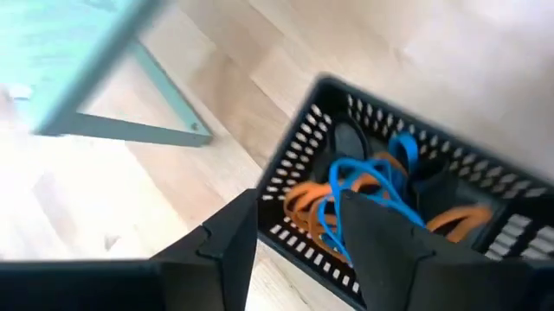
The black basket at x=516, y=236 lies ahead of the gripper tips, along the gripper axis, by 4.2 centimetres.
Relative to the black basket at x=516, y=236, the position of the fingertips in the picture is higher.
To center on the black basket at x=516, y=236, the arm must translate right.
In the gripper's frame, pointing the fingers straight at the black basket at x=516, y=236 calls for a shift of 13.2 centimetres to the right and 4.8 centimetres down.
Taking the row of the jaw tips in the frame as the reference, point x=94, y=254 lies below it.
